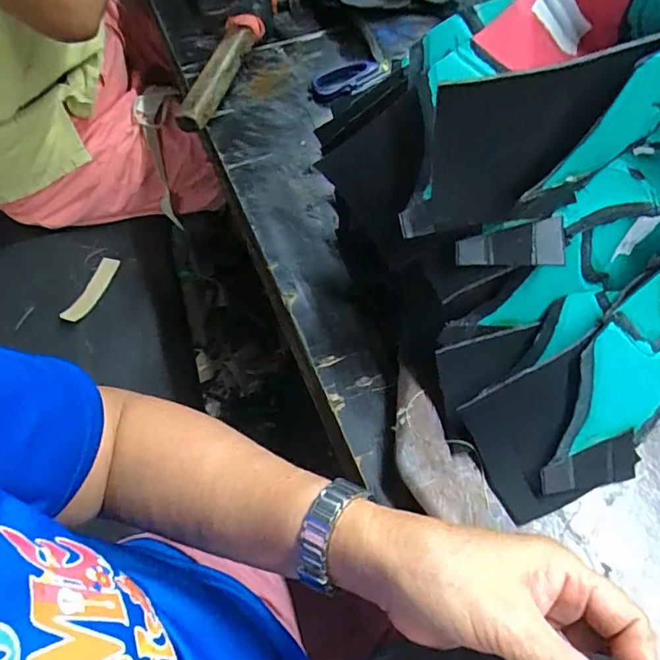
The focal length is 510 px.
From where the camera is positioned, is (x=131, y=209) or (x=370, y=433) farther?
(x=131, y=209)

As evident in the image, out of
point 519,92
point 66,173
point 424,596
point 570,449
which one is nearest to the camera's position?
point 424,596

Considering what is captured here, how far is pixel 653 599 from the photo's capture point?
29.2 cm

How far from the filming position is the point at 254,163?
514mm

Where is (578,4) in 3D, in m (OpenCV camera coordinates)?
(0.147, -0.193, 0.304)

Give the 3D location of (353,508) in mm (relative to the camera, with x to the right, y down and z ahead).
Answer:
(12, 91, 262)

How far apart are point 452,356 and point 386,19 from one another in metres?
0.416

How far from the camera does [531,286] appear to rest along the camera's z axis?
0.332 metres

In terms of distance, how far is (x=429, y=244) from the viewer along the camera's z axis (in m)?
0.321

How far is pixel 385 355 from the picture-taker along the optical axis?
389mm

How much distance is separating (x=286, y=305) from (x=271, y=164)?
0.561ft

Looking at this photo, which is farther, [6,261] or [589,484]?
[6,261]

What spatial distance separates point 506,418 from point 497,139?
0.166 metres

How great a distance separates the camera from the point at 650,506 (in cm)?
31.6

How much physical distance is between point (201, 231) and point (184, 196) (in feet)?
1.957

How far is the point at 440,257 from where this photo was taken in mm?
324

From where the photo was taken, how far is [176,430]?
0.321 m

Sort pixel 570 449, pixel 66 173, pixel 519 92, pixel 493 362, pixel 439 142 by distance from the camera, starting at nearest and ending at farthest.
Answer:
pixel 519 92 < pixel 439 142 < pixel 570 449 < pixel 493 362 < pixel 66 173

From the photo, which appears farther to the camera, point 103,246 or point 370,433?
point 103,246

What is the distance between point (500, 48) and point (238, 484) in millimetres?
302

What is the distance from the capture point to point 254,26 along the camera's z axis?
0.585 metres

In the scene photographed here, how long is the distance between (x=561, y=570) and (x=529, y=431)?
0.100m

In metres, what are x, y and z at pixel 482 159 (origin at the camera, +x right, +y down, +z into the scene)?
(0.084, -0.094, 0.283)
